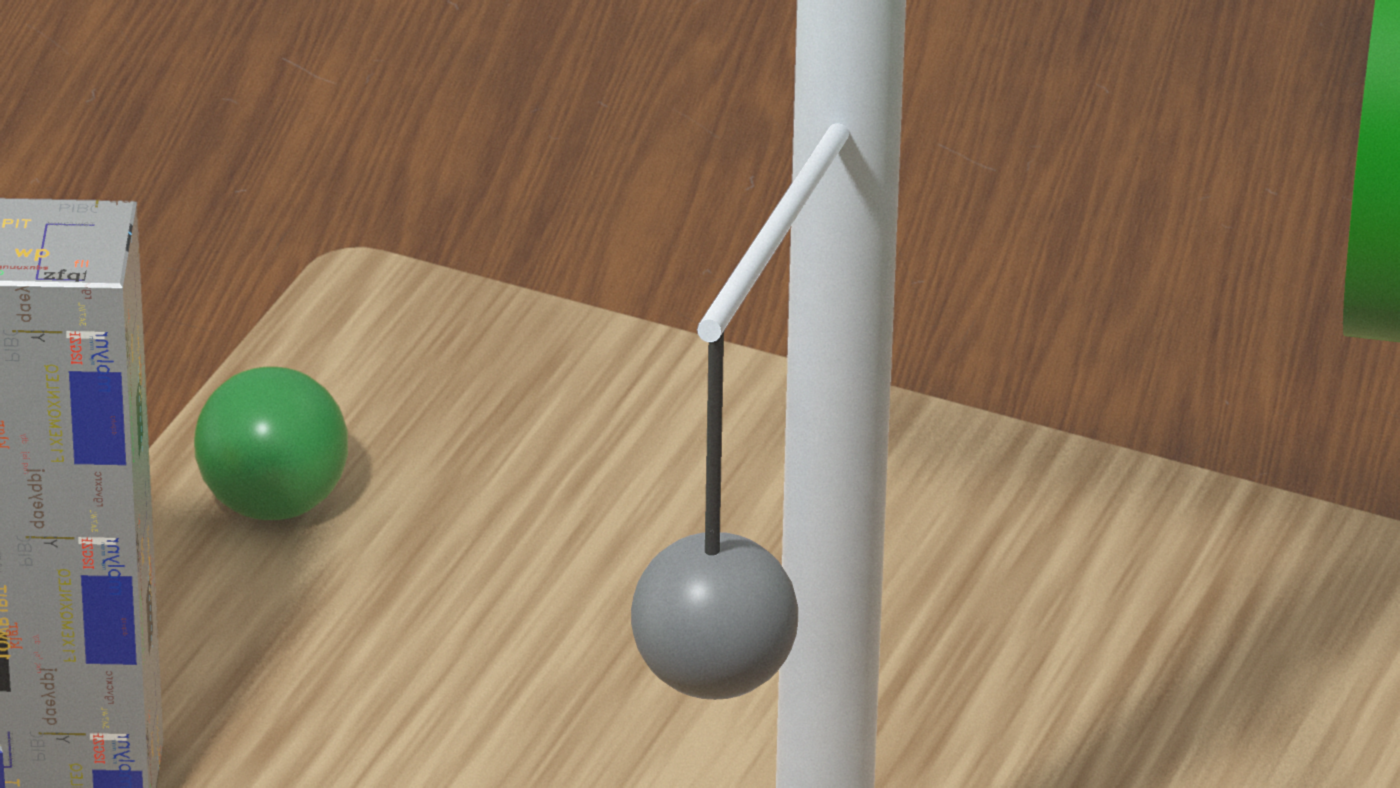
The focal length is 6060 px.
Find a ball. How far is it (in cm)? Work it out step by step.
Location: (271, 443)
Endpoints: (194, 443), (347, 443)
Apparent span = 347 - 194 = 153 px
Actual span ≈ 4.4 cm
Distance = focal length · actual span / apparent span = 6060 · 4.4 / 153 = 174.3 cm
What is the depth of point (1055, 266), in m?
1.872
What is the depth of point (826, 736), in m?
1.533
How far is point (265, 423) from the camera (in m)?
1.733
